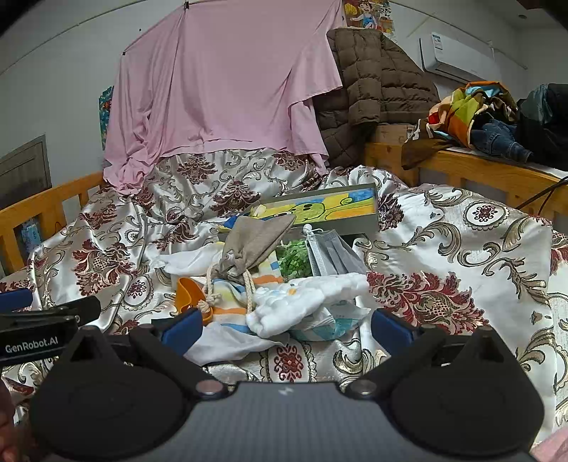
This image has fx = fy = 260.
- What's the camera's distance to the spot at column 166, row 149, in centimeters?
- 115.5 cm.
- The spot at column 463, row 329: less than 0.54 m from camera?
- Yes.
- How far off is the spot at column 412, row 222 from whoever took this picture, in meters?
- 0.476 m.
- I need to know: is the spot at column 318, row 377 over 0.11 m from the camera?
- Yes.
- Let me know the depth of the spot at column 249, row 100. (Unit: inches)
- 46.8 in.
